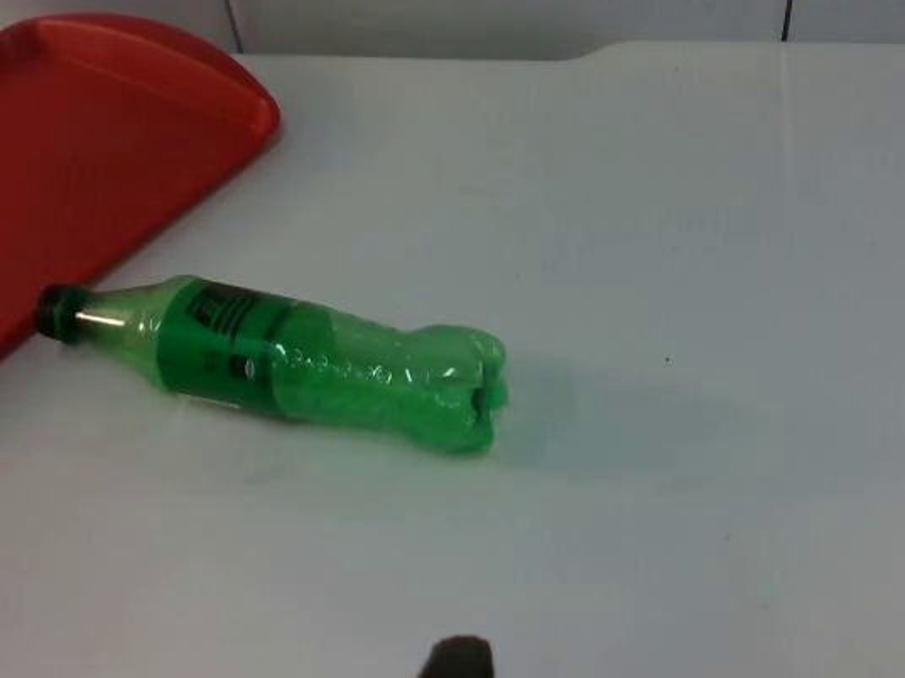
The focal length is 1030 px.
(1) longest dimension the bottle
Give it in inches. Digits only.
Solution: 9.4
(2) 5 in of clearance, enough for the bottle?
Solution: Yes.
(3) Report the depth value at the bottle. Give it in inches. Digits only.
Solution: 18.4
